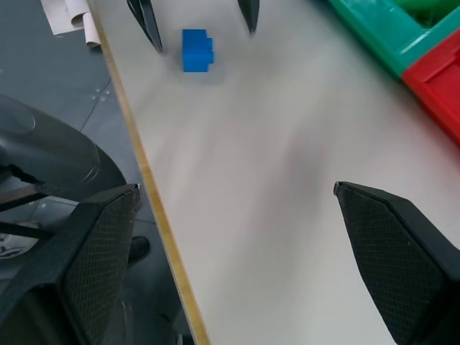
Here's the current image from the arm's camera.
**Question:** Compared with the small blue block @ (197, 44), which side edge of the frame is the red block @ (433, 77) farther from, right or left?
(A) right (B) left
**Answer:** B

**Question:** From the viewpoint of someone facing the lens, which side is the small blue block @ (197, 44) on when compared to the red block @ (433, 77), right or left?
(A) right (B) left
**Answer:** A

